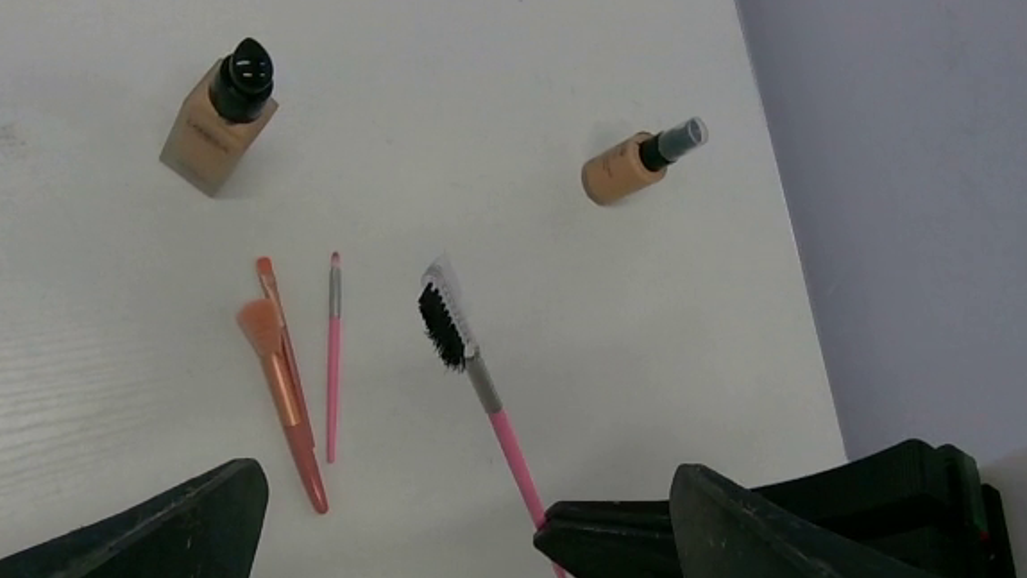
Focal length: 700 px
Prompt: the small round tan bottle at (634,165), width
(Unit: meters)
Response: 0.035

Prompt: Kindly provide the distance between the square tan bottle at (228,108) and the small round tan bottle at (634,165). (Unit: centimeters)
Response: 27.7

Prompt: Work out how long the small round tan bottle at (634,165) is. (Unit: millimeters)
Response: 95

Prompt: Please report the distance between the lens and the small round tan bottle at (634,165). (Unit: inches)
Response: 18.6

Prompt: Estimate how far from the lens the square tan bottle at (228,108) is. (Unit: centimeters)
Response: 29.3

